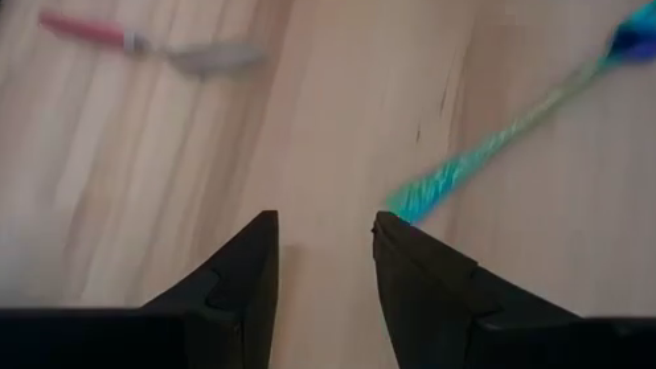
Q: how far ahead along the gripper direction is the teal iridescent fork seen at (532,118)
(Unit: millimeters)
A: Roughly 118 mm.
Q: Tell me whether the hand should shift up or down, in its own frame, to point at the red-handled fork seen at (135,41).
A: It's up.
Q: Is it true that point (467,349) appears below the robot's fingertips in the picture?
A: Yes.
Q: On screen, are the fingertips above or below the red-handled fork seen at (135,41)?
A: In the image, the fingertips are below the red-handled fork seen at (135,41).
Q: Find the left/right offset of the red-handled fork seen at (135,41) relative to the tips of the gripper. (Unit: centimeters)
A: Something like 12.5 cm to the left.
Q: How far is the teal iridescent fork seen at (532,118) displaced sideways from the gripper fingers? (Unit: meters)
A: Around 0.111 m to the right.
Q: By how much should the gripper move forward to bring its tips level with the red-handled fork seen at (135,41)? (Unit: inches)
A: Looks like 8.5 in.
